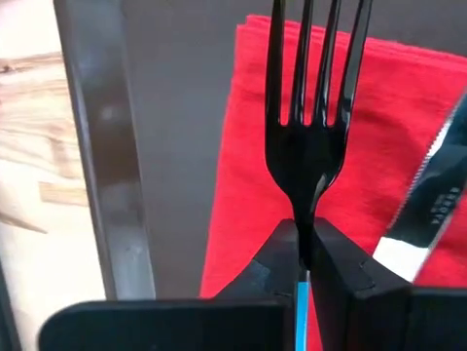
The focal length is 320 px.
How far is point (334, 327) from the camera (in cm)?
6.9
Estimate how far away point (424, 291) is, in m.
0.037
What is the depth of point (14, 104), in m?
0.243
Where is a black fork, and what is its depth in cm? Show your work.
Location: (305, 147)
Edge pixels: (266, 123), (347, 136)
Apparent size = sqrt((347 - 266)^2 + (136 - 123)^2) = 82 px
Real size ≈ 2.6 cm
Depth = focal length * real size / apparent size = 320 * 2.6 / 82 = 10.1 cm
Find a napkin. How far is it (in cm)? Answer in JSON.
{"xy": [414, 78], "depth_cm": 11.0}
